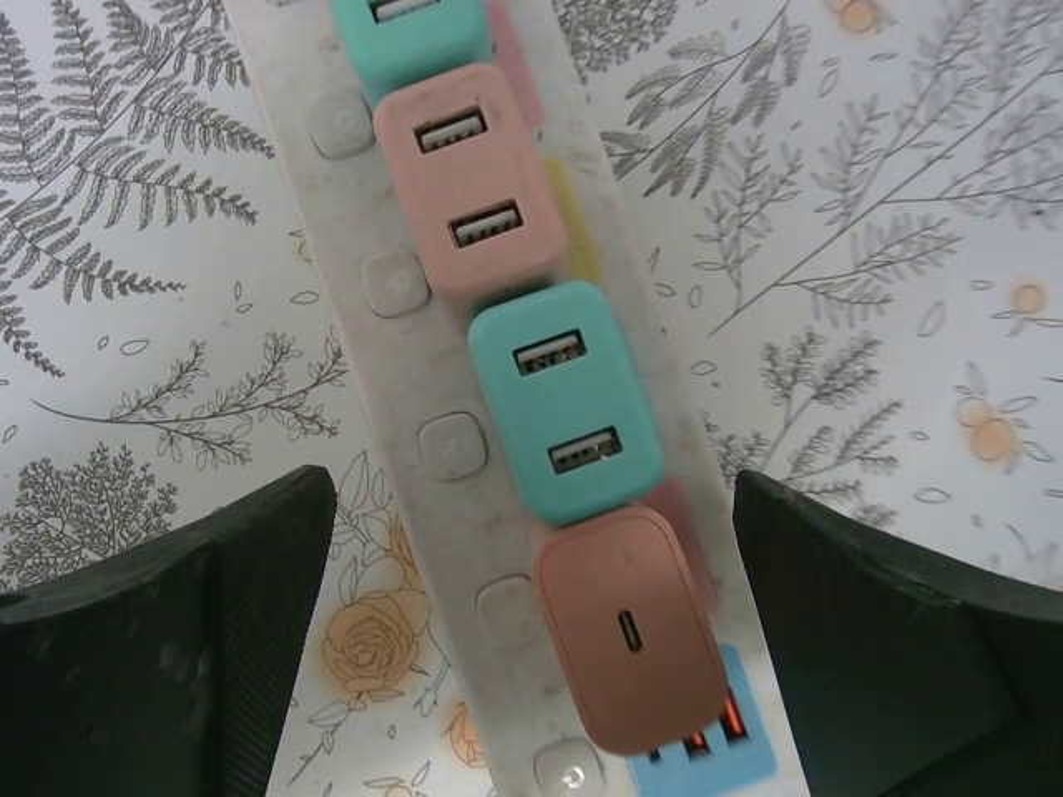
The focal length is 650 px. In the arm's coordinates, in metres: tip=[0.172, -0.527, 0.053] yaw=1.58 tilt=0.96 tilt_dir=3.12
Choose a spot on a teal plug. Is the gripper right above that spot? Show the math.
Teal plug: pixel (562, 389)
Where the gripper would land: (530, 481)
Error right in the image ≈ 0.004 m
Error up in the image ≈ 0.017 m
Image right, in the arm's axes = (cos(yaw), sin(yaw)) = (cos(1.58), sin(1.58)) = (-0.009, 1.000)
Image up, in the arm's axes = (-sin(yaw), cos(yaw)) = (-1.000, -0.009)
Move = error right * image right + error up * image up = 0.004 * (-0.009, 1.000) + 0.017 * (-1.000, -0.009) = (-0.017, 0.004) m
Goal = tip + move = (0.172, -0.527) + (-0.017, 0.004) = (0.155, -0.523) m
Length of the move = sqrt((-0.017)^2 + 0.004^2) = 0.017 m
Lined up (within 0.02 m)? 0.017 < 0.02, so yes
